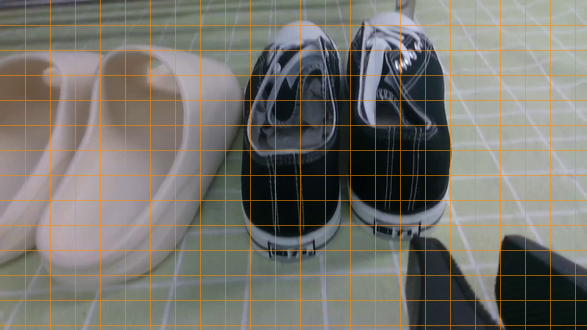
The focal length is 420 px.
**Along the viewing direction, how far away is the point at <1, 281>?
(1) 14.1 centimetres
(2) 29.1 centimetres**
2

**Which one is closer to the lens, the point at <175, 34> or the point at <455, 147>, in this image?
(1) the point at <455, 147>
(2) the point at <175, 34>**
1

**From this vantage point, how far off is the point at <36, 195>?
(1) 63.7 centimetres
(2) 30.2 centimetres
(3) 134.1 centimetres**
2

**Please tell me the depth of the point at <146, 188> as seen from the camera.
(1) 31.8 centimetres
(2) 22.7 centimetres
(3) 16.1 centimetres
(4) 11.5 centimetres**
1

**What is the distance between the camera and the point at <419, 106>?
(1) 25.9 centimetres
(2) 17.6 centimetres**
1

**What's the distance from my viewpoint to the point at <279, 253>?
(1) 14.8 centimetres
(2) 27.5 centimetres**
2

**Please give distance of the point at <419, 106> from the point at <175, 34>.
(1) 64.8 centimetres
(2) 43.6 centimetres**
2

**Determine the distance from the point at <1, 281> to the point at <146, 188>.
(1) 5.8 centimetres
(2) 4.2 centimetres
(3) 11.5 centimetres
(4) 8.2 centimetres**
3

